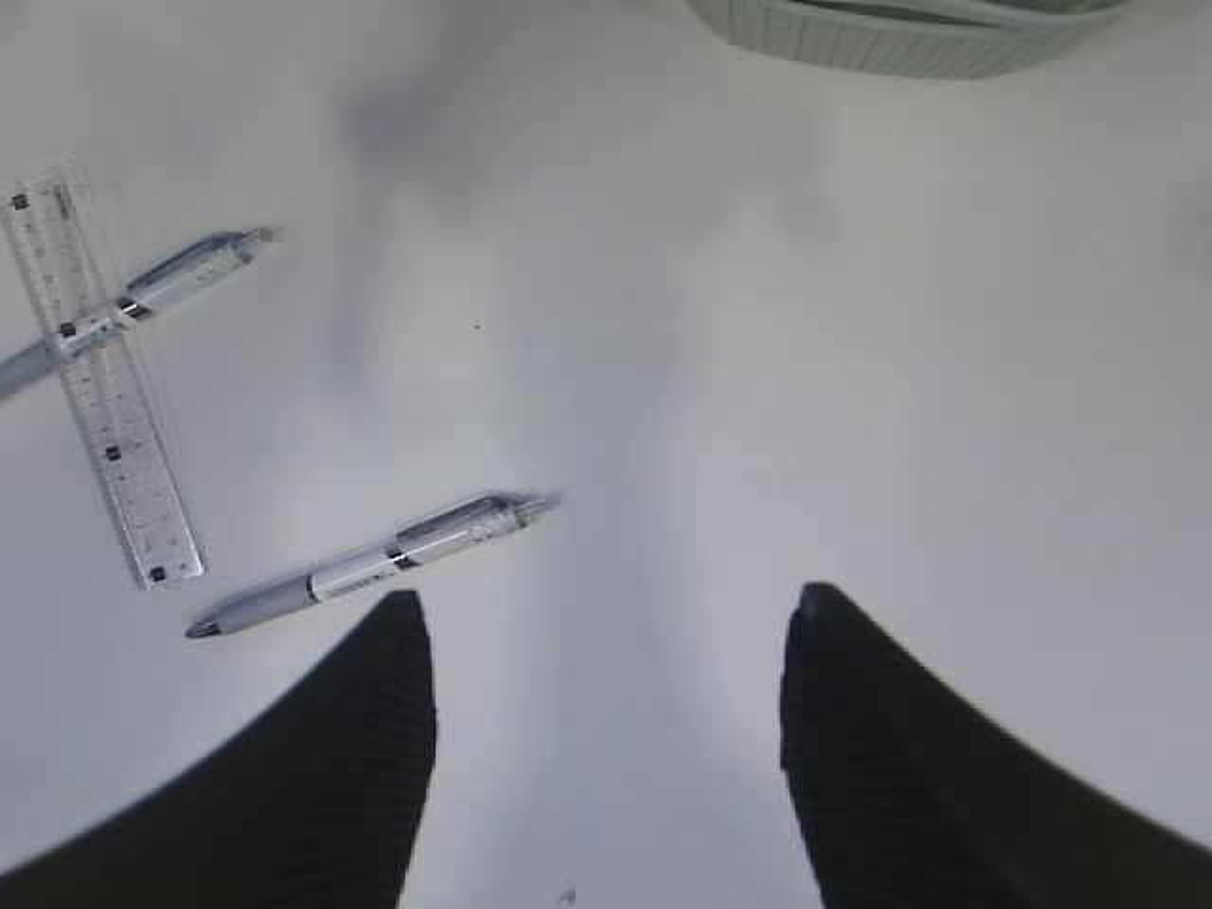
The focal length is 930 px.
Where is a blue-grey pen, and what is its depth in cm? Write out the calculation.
Pixel: (485, 519)
Endpoints: (185, 633), (553, 492)
Size in pixels = sqrt((553 - 185)**2 + (633 - 492)**2) = 394 px
True size ~ 15.2 cm
Depth = focal length * true size / size in pixels = 930 * 15.2 / 394 = 35.9 cm
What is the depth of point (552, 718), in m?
0.354
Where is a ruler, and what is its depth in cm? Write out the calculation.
Pixel: (48, 209)
Endpoints: (37, 179), (162, 584)
Size in pixels = sqrt((162 - 37)**2 + (584 - 179)**2) = 424 px
True size ~ 16.6 cm
Depth = focal length * true size / size in pixels = 930 * 16.6 / 424 = 36.4 cm
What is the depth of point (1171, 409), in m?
0.326
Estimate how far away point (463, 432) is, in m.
0.353
